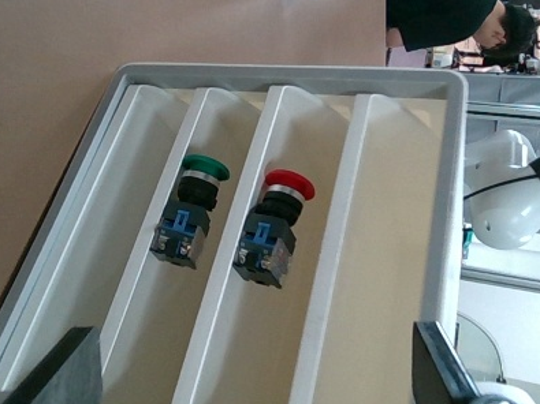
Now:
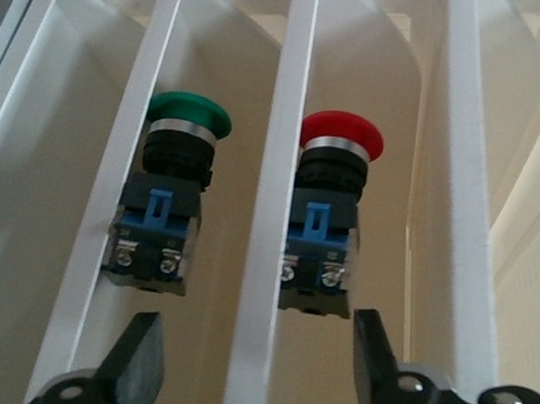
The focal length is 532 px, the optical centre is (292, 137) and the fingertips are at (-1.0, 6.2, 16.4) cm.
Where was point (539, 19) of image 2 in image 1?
[426, 113]
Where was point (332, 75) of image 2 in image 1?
[304, 139]
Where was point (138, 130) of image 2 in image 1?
[175, 175]
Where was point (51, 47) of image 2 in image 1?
[135, 117]
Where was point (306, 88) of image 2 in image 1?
[266, 156]
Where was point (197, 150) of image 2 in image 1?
[206, 189]
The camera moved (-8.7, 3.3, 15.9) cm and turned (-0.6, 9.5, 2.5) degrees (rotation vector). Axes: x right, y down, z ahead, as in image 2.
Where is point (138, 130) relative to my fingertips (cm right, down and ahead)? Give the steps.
Match in image 1: (175, 175)
Lens distortion: small
With the camera's turn undone = (175, 175) rotated by (0.6, -9.5, -2.5) degrees = (80, 179)
Shift in x = 80 − 138 = -58 px
Pixels from centre = 80 − 292 = -212 px
Depth = (focal length × move right − pixels from centre × move ahead) / shift = (532 × (-8.7) − (-212) × 15.9) / (-58) = (-4628.4 − (-3370.8)) / (-58) = -1257.6 / (-58) = 21.7 cm
Right of the camera = (x − centre x) × depth / focal length = (138 − 292) × 21.7 / 532 = -6.3 cm
Down from the camera = (y − centre y) × depth / focal length = (130 − 137) × 21.7 / 532 = -0.3 cm
Offset = (right, down, depth) − fingertips = (-6.3, -0.3, 21.7) − (-1.0, 6.2, 16.4) = (-5.3, -6.5, 5.3) cm
Between the fingers? no
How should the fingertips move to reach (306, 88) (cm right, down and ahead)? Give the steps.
Match in image 1: (266, 156)
Lens distortion: small
With the camera's turn undone = (266, 156) rotated by (0.6, -9.5, -2.5) degrees = (177, 154)
Shift in x = 177 − 306 = -129 px
Pixels from centre = 177 − 292 = -115 px
Depth = (focal length × move right − pixels from centre × move ahead) / shift = (532 × (-8.7) − (-115) × 15.9) / (-129) = (-4628.4 − (-1828.5)) / (-129) = -2799.9 / (-129) = 21.7 cm
Right of the camera = (x − centre x) × depth / focal length = (306 − 292) × 21.7 / 532 = 0.6 cm
Down from the camera = (y − centre y) × depth / focal length = (88 − 137) × 21.7 / 532 = -2.0 cm
Offset = (right, down, depth) − fingertips = (0.6, -2.0, 21.7) − (-1.0, 6.2, 16.4) = (1.6, -8.2, 5.3) cm
Between the fingers? no
